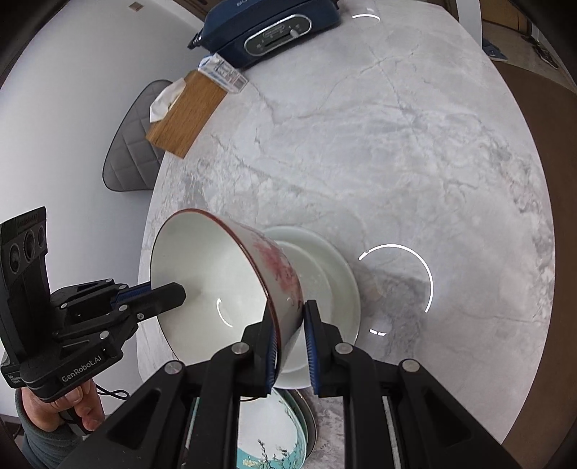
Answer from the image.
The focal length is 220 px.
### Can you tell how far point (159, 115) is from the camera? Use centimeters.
38.1 cm

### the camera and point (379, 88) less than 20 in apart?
Yes

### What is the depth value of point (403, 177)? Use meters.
0.214 m

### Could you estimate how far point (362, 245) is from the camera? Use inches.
9.0 in

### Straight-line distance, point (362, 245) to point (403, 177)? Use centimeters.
9.1 cm

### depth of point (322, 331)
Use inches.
3.5 in

